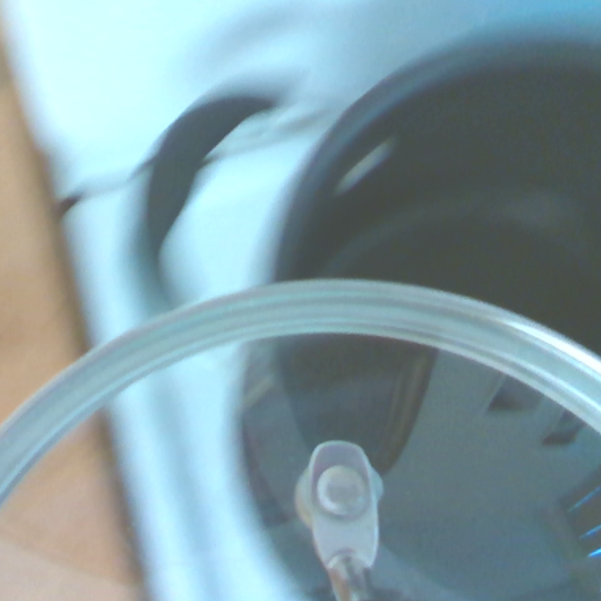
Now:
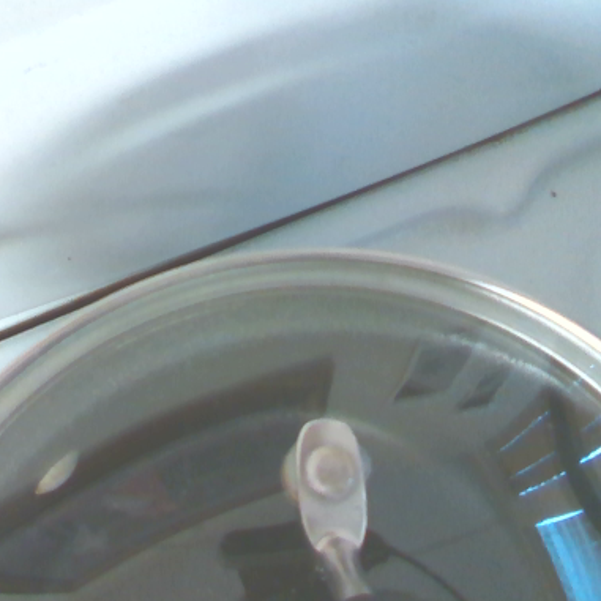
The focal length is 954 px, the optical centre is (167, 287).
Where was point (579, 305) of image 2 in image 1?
out of view
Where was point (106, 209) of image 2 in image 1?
[400, 14]
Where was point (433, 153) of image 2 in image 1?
out of view
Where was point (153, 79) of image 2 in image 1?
out of view
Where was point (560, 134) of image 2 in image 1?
out of view
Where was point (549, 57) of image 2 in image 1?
out of view
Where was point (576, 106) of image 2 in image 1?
out of view
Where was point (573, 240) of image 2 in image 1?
out of view
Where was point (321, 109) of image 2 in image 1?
out of view
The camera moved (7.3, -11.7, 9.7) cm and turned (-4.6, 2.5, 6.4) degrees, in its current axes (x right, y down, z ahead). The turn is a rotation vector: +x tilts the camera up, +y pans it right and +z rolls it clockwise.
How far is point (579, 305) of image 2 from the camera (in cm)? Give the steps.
Match in image 1: out of view, so can't triangulate
Depth by eye ≈ 29.7 cm
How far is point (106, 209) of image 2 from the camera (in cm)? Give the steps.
Match in image 1: (400, 14)
Lens distortion: small
Without the rotation = (400, 14) rotated by (4.6, -2.5, -6.4) degrees = (326, -91)
Shift in y = -91 - 209 = -300 px
Pixels from centre = -91 - 287 = -378 px
Depth = (focal length × move down - pixels from centre × move ahead) / shift = (954 × (-11.7) - (-378) × 9.7) / (-300) = (-11161.8 - (-3666.6)) / (-300) = -7495.2 / (-300) = 25.0 cm
